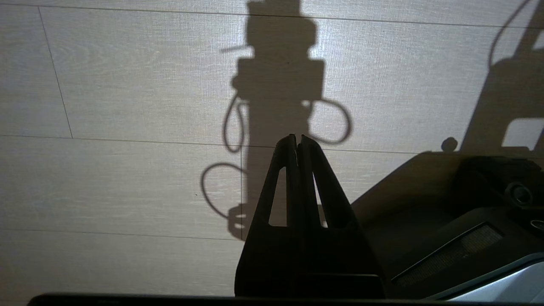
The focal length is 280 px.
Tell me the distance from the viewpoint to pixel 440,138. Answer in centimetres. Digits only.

45.1

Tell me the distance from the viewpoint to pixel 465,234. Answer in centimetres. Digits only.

29.5

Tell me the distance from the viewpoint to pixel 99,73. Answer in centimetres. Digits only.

42.2

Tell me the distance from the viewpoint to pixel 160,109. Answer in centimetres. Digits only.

44.2

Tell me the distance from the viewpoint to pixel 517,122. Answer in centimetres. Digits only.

43.9

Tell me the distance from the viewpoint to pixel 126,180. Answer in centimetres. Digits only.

49.6

